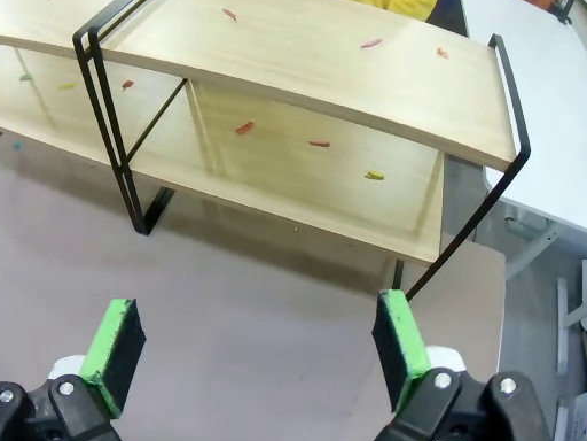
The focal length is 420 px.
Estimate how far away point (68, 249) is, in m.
0.612
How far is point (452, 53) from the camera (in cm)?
39.4
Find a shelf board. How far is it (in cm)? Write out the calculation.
Pixel: (266, 170)
Endpoints: (157, 123), (440, 210)
Size in the image = √((440 − 157)² + (210 − 123)²) = 296 px
True size ≈ 39.2 cm
Distance from the camera = focal length × true size / size in the image = 420 × 39.2 / 296 = 55.6 cm
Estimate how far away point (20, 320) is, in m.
0.537
